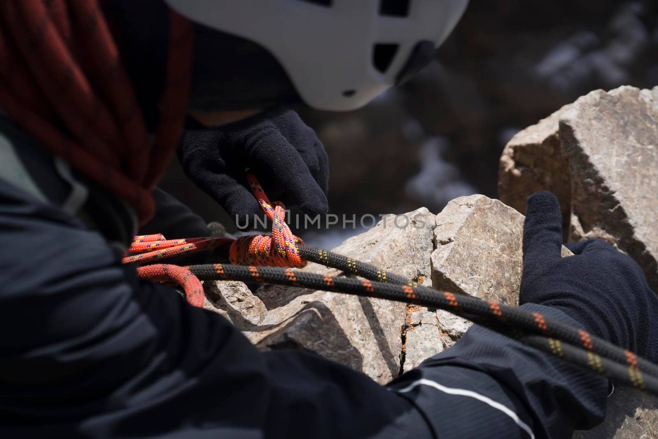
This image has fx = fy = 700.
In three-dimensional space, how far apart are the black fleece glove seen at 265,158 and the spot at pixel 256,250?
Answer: It's about 2.6 inches.
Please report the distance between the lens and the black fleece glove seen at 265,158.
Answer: Around 19.5 inches.
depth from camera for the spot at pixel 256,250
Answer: It's roughly 19.0 inches from the lens.
